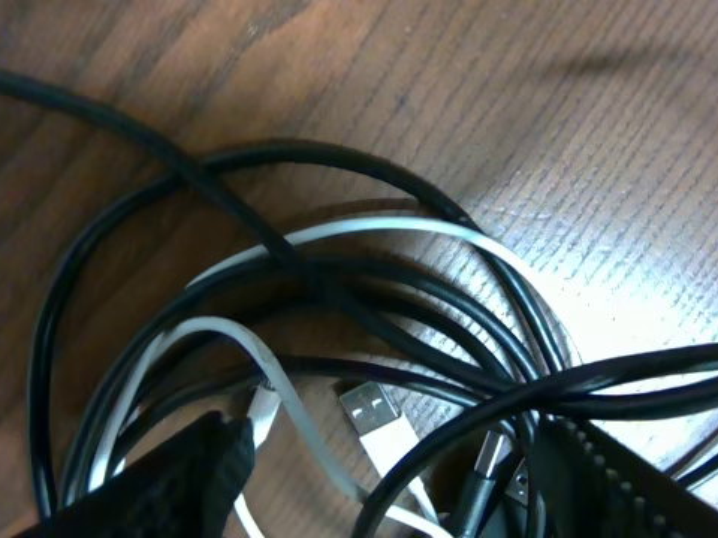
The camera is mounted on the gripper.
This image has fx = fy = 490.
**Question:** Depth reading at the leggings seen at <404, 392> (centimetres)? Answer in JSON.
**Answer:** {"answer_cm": null}

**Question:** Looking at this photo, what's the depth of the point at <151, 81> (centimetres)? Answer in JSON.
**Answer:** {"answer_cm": 11.7}

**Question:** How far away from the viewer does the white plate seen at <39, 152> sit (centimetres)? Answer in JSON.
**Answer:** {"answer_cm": null}

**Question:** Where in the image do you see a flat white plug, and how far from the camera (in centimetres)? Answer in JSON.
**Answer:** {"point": [367, 411], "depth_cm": 13.4}

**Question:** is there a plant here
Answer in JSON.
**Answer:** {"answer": false}

